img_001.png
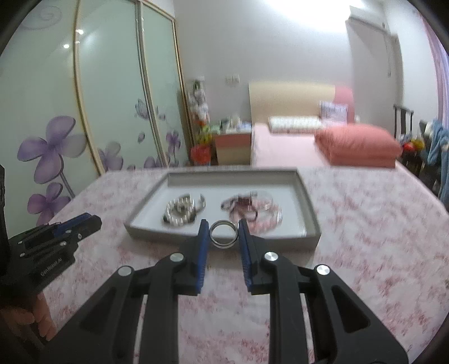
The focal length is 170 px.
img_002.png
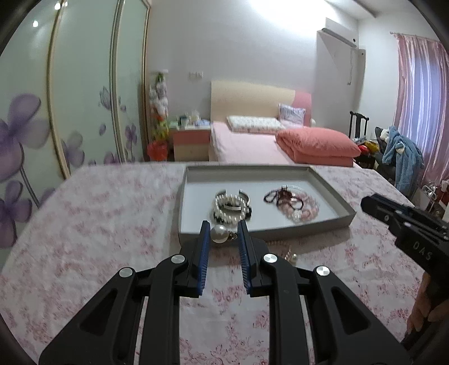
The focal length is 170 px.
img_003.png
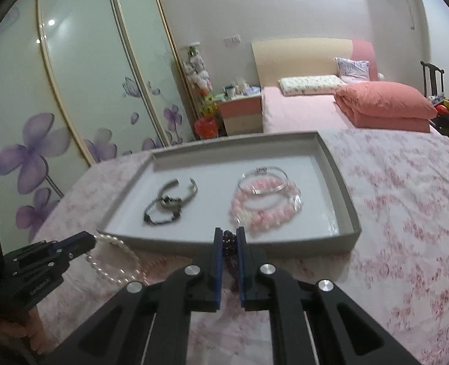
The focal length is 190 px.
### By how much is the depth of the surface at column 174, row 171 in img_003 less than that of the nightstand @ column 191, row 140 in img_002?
1618 millimetres

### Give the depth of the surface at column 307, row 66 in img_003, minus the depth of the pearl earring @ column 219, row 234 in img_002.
1500 millimetres

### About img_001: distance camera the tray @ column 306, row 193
295 millimetres

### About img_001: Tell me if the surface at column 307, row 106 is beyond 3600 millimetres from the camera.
Nope

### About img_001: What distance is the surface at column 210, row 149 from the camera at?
2209 millimetres

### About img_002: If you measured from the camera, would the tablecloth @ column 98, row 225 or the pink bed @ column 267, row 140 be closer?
The tablecloth

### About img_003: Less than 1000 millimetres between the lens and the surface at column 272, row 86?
Nope

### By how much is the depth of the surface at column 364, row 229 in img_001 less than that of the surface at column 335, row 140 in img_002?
987 millimetres

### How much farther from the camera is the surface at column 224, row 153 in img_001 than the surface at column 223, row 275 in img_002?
1923 millimetres

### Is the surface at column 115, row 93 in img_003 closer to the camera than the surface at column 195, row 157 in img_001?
Yep

